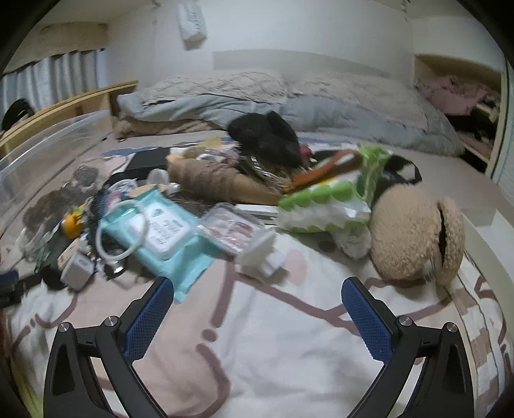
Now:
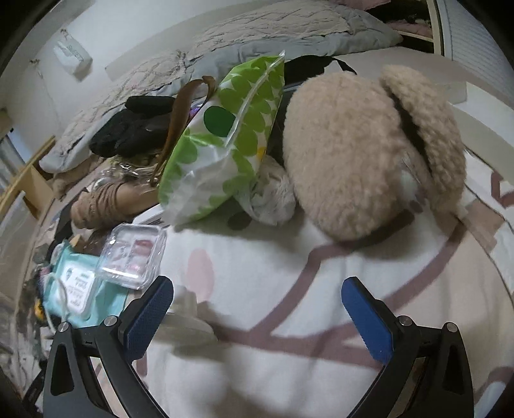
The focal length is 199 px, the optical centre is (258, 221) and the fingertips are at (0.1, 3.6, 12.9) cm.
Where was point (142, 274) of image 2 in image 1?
[239, 248]
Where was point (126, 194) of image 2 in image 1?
[243, 183]
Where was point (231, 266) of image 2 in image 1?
[320, 271]
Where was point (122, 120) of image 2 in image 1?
[258, 124]
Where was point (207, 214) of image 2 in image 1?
[310, 232]
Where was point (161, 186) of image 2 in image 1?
[293, 198]
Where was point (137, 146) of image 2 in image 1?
[275, 156]
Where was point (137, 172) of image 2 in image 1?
[268, 175]
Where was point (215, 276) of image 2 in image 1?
[307, 272]
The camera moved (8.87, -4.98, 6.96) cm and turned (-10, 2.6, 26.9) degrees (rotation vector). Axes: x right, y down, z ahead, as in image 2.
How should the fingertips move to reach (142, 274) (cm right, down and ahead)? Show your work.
Match in image 1: (239, 248)
Lens distortion: too large to triangulate
Depth ≈ 16.1 cm
Right of the camera ≈ -11.1 cm
Down from the camera ≈ 5.1 cm
Offset = (right, down, depth) − fingertips = (-11.1, 5.1, 16.1) − (0.1, 3.6, 12.9) = (-11.2, 1.5, 3.2) cm
Between the fingers? no
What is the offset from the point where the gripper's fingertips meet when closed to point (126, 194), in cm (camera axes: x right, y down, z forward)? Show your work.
Match in image 1: (243, 183)
Lens distortion: too large to triangulate
Depth ≈ 19.3 cm
Right of the camera ≈ -15.4 cm
Down from the camera ≈ -3.2 cm
Offset = (right, down, depth) − fingertips = (-15.4, -3.2, 19.3) − (0.1, 3.6, 12.9) = (-15.5, -6.8, 6.4) cm
Between the fingers? no
